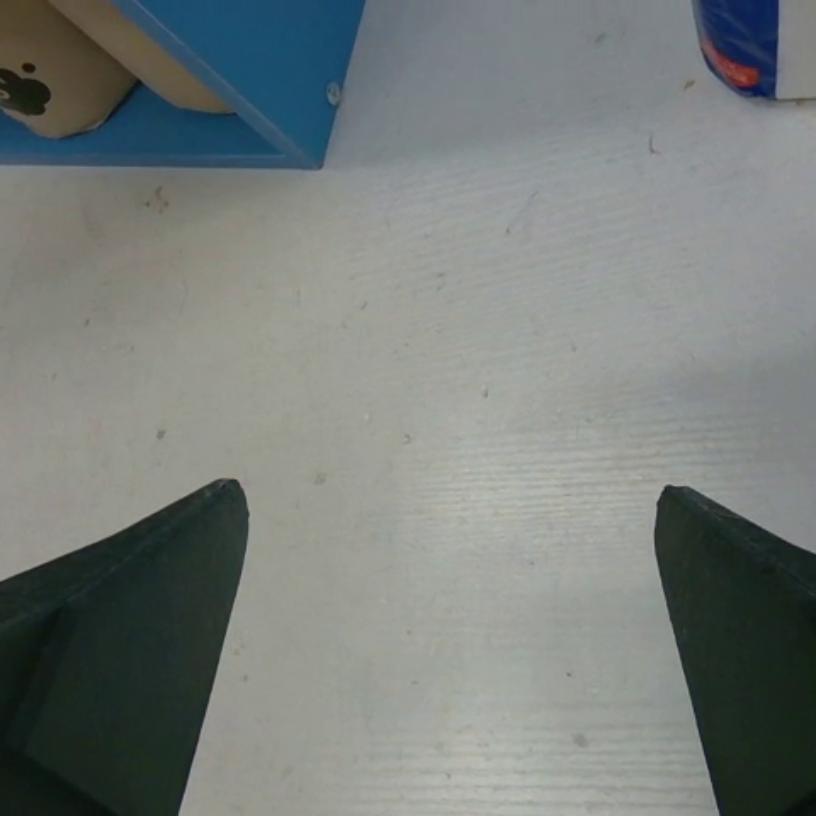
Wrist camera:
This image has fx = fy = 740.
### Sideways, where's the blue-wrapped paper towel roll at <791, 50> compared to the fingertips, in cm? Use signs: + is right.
+11.3

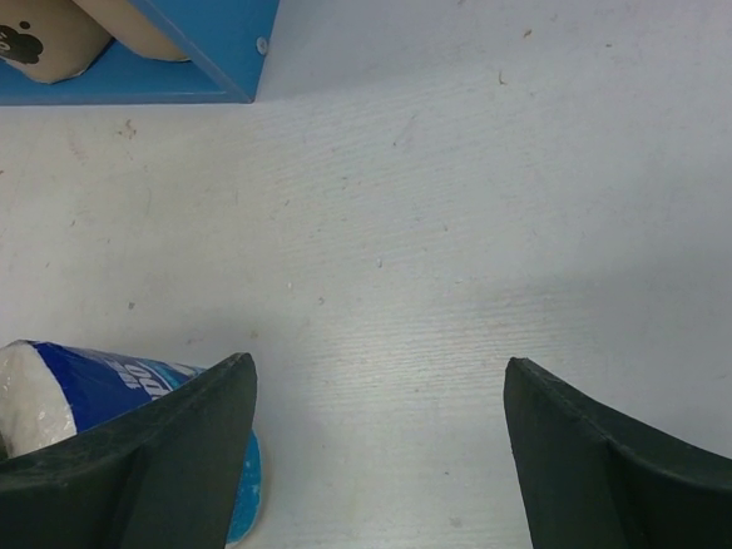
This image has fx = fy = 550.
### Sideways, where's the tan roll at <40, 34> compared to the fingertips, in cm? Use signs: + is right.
-22.0

